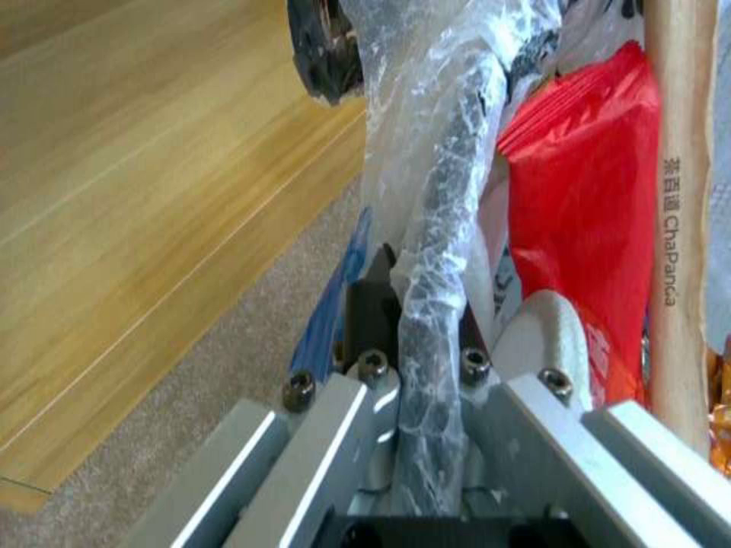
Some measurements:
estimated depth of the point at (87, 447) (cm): 33.0
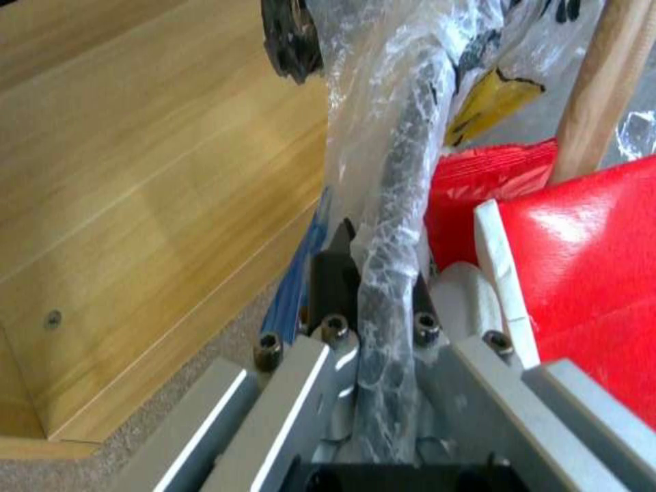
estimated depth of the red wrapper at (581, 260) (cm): 14.2
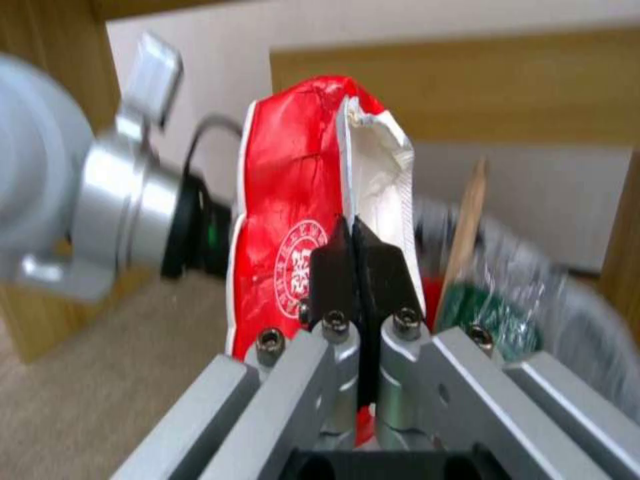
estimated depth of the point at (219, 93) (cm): 111.2
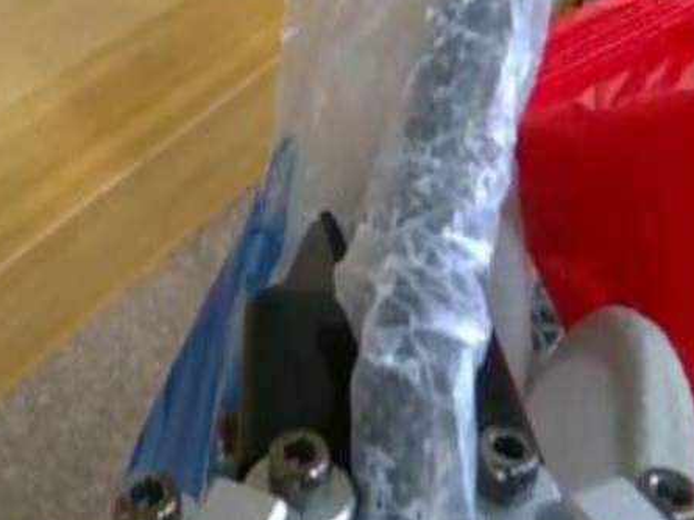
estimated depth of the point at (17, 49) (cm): 40.1
